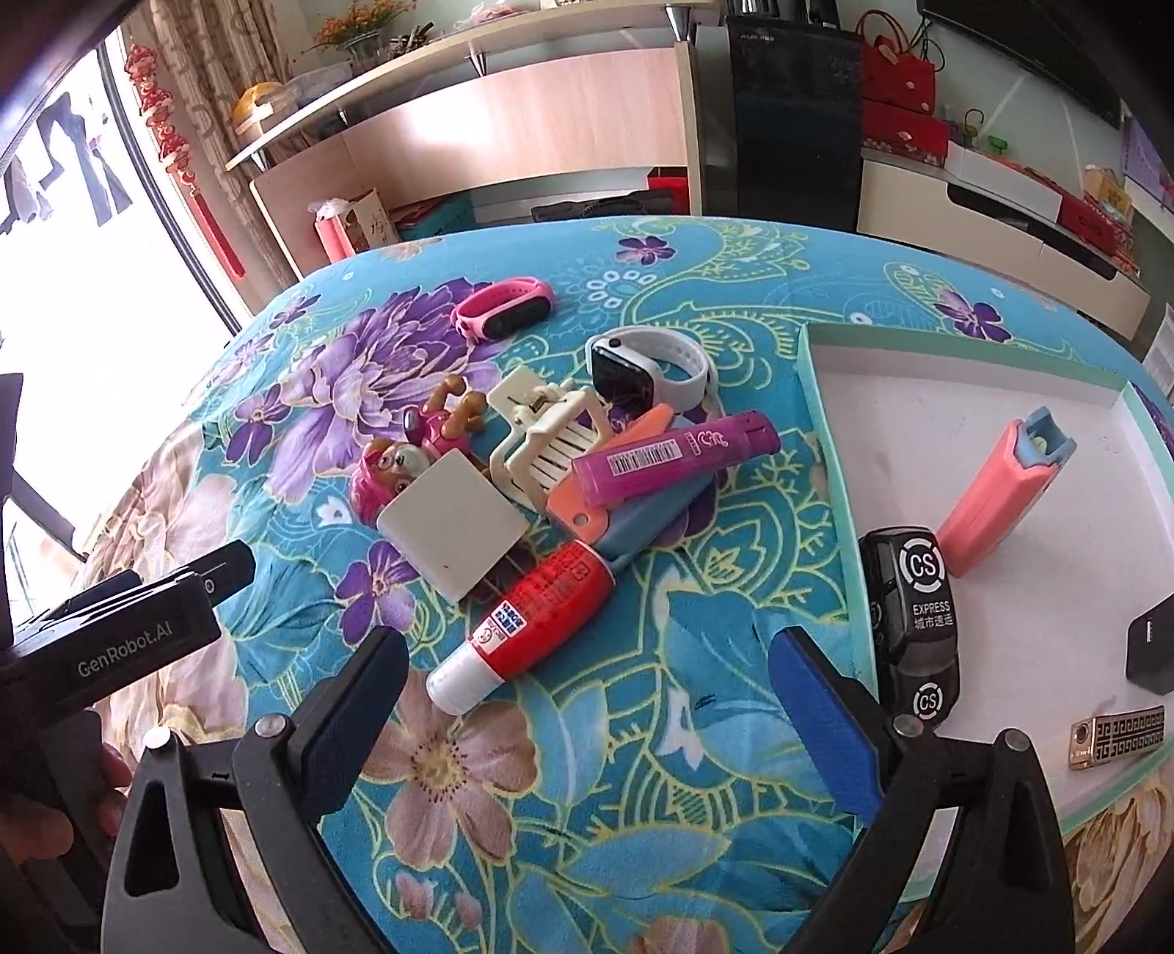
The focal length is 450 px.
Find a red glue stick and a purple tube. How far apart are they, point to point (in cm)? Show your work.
Red glue stick: pixel (530, 616), depth ≈ 14.2 cm
Purple tube: pixel (674, 456), depth ≈ 15.6 cm
Difference in the image plane ≈ 7.2 cm
Depth difference = 15.6 − 14.2 = 1.4 cm
Distance = √(difference in the image plane² + depth difference²) = √(7.2² + 1.4²) = 7.3 cm
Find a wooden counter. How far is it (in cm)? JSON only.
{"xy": [513, 139], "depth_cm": 103.3}
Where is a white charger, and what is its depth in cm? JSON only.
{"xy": [453, 522], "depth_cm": 15.2}
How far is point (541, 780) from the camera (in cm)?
12.5
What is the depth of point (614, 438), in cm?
18.4
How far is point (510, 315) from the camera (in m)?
0.25
